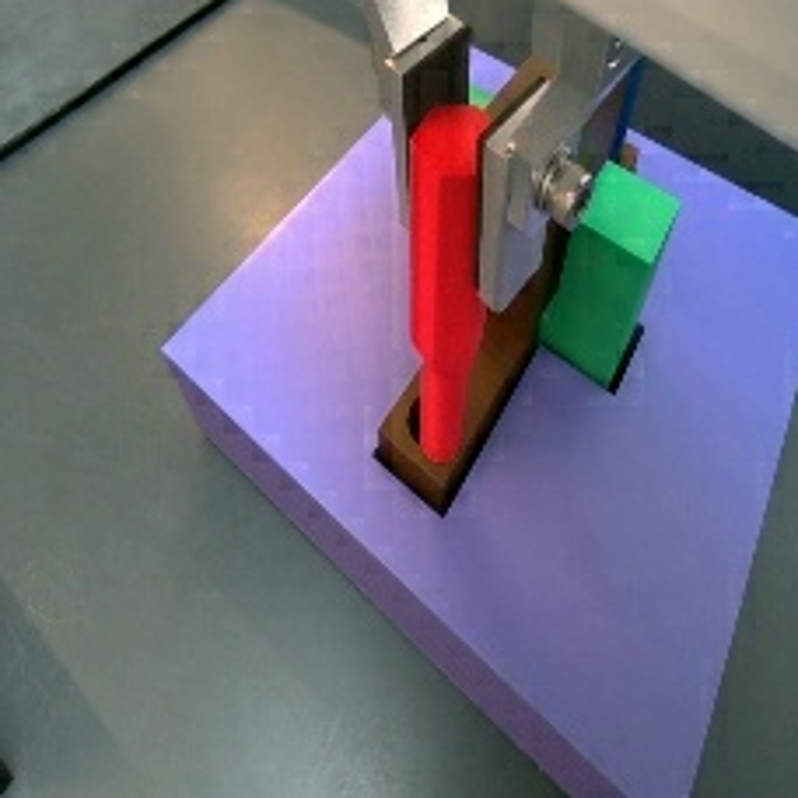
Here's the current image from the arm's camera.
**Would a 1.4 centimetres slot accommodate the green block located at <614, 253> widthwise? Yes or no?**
no

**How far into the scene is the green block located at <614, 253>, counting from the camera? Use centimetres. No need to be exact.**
19 centimetres

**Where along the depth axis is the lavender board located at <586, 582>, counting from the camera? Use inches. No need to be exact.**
8 inches

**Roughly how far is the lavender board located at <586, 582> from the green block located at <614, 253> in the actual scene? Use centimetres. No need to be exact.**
9 centimetres

